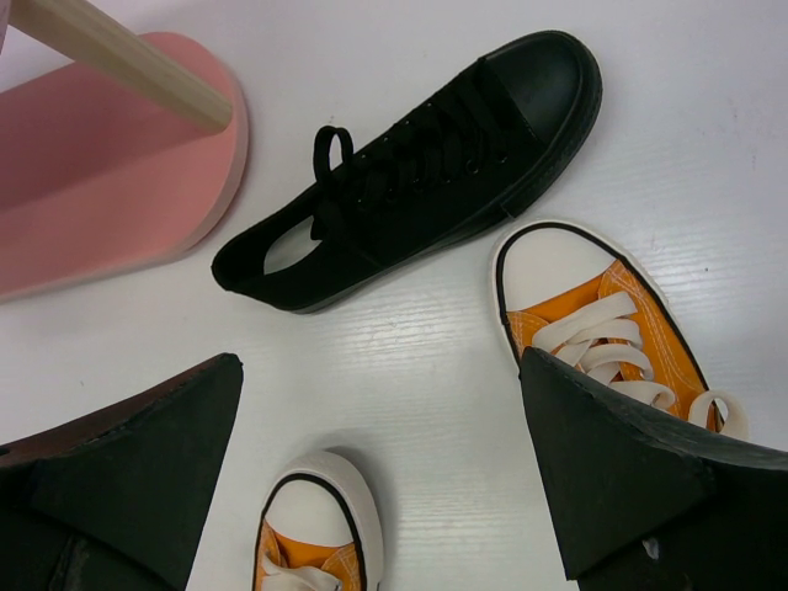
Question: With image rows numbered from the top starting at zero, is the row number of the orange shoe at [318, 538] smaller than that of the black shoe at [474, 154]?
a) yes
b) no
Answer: b

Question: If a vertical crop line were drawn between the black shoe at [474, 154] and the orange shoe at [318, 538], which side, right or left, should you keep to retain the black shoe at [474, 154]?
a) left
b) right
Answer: b

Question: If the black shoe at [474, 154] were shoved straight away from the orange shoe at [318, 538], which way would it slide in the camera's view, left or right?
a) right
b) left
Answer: a

